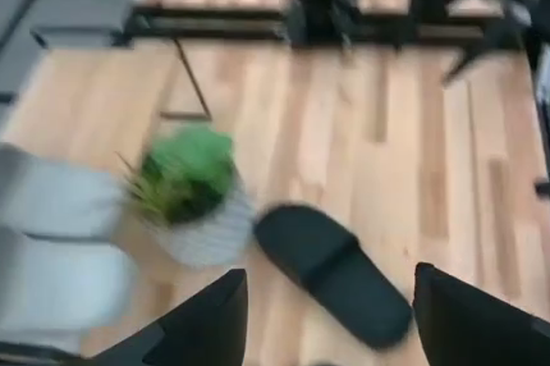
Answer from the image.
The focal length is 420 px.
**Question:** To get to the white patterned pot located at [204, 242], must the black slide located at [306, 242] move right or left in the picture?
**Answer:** Left.

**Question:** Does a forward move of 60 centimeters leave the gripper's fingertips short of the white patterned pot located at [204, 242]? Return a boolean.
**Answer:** False

